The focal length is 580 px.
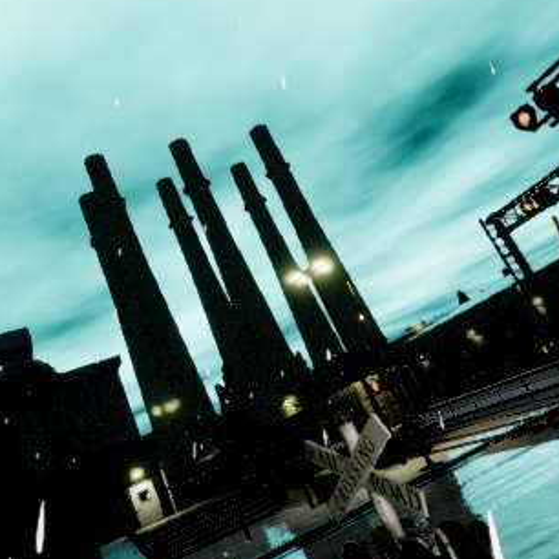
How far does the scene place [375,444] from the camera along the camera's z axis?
342cm

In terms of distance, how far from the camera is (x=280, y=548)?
18.9m

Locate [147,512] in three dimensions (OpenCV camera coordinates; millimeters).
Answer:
(-8253, 14229, 34849)

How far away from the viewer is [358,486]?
12.1ft

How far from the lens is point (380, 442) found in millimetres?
3365

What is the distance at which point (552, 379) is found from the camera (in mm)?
40094

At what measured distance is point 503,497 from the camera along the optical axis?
15.2m

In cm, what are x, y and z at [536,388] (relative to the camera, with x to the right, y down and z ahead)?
(1513, 671, 3837)

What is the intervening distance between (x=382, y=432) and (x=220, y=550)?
76.1ft

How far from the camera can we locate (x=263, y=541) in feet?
70.1

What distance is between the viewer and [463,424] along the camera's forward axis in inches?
1334

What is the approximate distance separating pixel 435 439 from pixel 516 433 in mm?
10019

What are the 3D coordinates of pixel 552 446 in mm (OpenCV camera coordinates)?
(7999, 5097, 19160)

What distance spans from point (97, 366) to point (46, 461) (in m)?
32.0

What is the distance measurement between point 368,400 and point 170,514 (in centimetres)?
1477

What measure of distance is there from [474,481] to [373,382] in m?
6.10

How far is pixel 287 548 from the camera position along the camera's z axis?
19.0 metres
